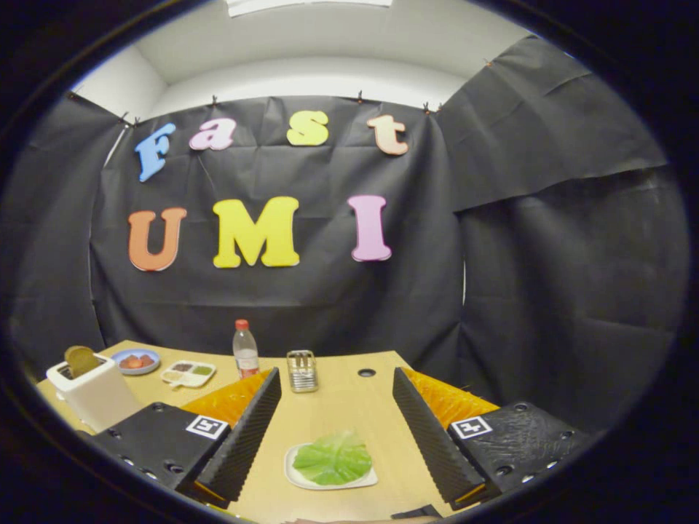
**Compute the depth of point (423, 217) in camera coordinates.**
about 0.987 m

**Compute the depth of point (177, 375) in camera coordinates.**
about 0.459 m

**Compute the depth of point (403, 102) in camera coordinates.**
about 1.052 m

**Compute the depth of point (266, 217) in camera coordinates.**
about 0.892 m

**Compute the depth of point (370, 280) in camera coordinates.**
about 0.964 m

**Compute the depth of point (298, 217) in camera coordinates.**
about 0.922 m

